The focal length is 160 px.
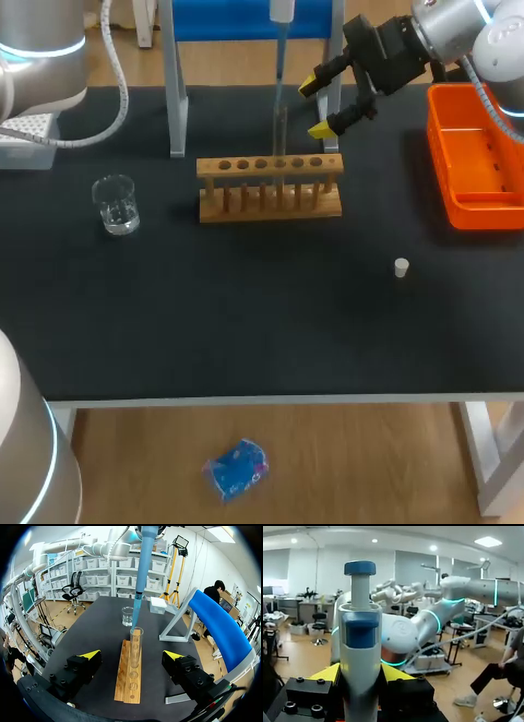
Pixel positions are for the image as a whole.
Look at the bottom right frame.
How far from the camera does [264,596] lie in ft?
13.53

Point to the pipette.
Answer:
[359,657]

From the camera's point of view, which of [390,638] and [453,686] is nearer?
[390,638]

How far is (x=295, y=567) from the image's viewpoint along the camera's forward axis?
440.4 cm

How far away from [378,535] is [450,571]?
3451mm

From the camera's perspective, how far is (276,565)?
4199mm

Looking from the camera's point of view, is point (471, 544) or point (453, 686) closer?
point (453, 686)

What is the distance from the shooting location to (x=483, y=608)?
14.489 ft

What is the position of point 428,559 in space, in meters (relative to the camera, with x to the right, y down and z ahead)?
(1.389, -2.289, 5.421)

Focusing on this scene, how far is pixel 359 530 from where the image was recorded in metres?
3.18

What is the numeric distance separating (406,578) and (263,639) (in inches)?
183.78

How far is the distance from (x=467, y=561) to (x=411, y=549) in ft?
8.72

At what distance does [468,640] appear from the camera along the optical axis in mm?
4084

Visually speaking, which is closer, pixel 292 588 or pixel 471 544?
pixel 471 544

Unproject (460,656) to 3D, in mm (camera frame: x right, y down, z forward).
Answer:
(1413, 685, 3074)

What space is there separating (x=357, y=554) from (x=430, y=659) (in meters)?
4.13

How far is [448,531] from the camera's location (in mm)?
3168

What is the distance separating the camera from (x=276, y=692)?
2.762 feet
